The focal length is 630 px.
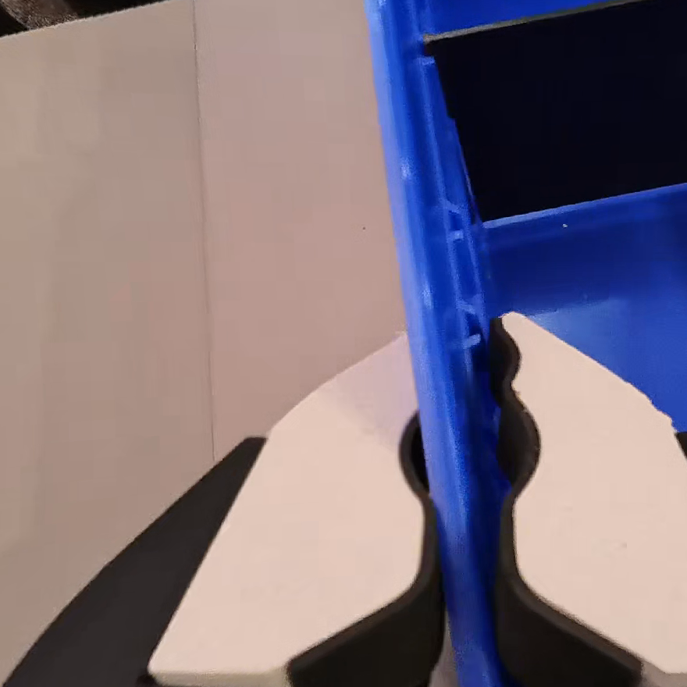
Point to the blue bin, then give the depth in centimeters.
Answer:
[410, 116], 12.1 centimeters

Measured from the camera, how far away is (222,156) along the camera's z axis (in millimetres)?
254

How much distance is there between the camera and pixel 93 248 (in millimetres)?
420

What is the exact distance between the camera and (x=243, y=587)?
74 millimetres

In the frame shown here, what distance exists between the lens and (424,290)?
0.10m

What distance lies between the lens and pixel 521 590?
0.07 meters
